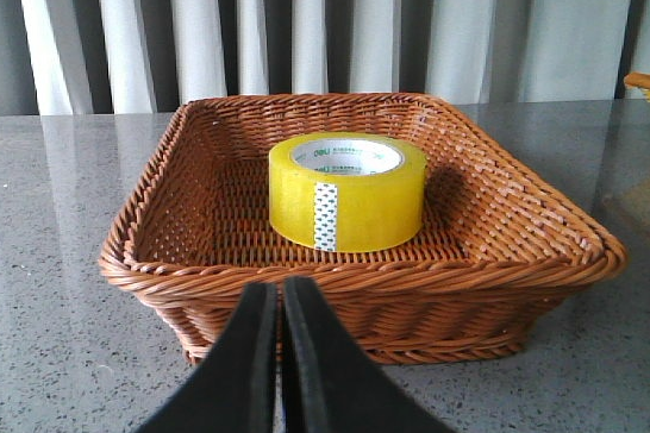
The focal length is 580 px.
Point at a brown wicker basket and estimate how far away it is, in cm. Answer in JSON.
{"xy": [501, 248], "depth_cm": 34.6}
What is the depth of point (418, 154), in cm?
41.2
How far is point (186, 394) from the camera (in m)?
0.072
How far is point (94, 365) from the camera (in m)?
0.298
